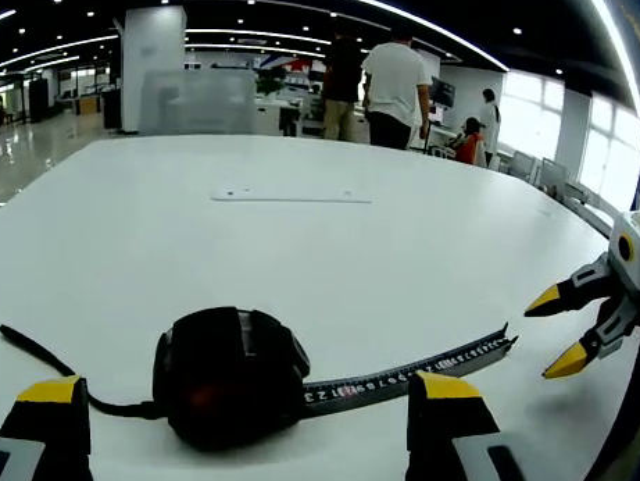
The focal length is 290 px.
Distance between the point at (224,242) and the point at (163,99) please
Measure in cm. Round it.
100 cm
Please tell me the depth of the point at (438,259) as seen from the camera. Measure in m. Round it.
0.41 m
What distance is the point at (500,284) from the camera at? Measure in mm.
376 mm
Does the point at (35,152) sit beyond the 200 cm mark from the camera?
Yes
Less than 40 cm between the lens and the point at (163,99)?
No
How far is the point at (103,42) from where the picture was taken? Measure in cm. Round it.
375 cm
